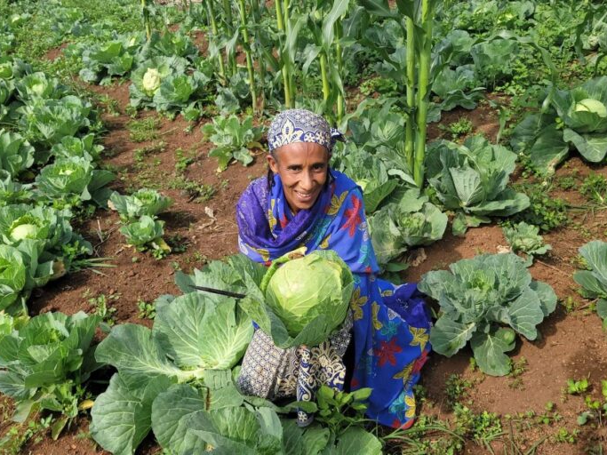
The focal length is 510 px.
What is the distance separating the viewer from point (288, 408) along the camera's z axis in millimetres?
2393

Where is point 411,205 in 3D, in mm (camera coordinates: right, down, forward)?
(799, -161, 3784)

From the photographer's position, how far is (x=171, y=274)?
12.8 ft

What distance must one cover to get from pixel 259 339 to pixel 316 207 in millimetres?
700

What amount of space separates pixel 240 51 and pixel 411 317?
562cm

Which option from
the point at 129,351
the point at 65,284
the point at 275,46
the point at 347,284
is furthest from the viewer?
the point at 275,46

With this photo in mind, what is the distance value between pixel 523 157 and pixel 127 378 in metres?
3.57

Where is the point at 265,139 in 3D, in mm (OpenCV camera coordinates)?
(-411, -942, 5527)

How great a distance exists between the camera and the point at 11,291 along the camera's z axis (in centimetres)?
346

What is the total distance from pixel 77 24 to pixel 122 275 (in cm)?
792

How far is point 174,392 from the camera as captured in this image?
2353 millimetres

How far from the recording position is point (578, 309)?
10.1ft

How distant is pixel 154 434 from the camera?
2515mm

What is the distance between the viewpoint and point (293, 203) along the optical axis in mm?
2576

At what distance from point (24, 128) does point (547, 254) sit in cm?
544

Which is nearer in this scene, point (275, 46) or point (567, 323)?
point (567, 323)

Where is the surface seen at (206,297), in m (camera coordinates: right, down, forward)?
(-0.53, 0.38, 2.81)

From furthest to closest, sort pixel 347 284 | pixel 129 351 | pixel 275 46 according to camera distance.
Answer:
1. pixel 275 46
2. pixel 129 351
3. pixel 347 284

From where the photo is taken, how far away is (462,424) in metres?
2.62

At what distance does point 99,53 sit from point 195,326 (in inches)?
239

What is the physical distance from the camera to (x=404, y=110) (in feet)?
12.3

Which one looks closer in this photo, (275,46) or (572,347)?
(572,347)
